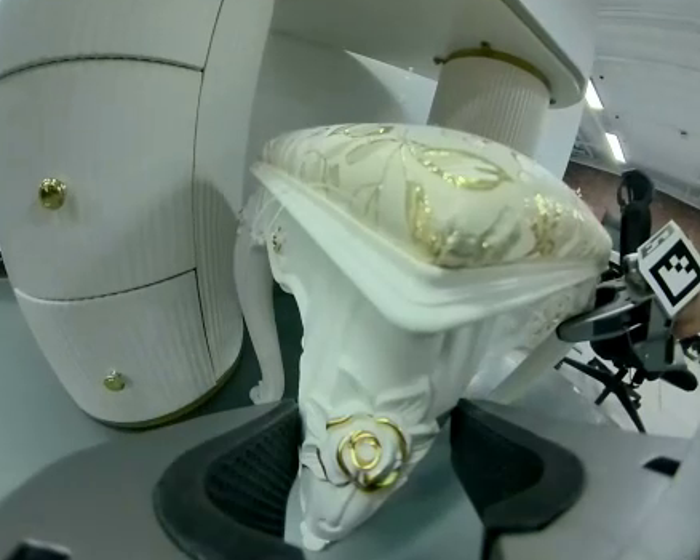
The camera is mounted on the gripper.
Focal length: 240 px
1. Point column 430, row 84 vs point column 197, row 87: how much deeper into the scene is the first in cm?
52.1 centimetres
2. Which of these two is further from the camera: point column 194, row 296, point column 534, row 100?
Point column 534, row 100
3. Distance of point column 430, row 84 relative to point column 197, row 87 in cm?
86.4 centimetres
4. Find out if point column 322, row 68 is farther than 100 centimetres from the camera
No
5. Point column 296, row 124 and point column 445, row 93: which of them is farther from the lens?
Point column 296, row 124
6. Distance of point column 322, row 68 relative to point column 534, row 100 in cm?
57.8 centimetres
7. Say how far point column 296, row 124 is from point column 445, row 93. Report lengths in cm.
42.4 centimetres
